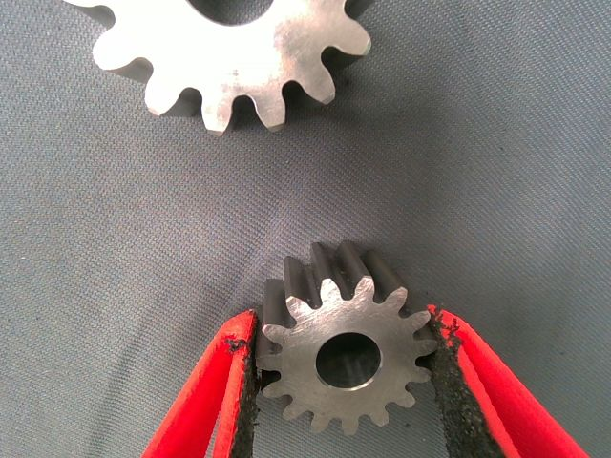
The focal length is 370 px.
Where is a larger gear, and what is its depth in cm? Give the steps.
Pixel: (234, 52)
Edge pixels: (218, 24), (218, 132)
Size in the image = 132 - 24 = 108 px
Actual size ≈ 1.7 cm
Distance = focal length * actual size / size in the image = 370 * 1.7 / 108 = 5.8 cm
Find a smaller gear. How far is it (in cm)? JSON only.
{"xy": [344, 357], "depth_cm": 8.8}
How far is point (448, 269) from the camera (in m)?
0.108
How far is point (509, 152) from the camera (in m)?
0.101
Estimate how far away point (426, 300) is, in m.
0.110
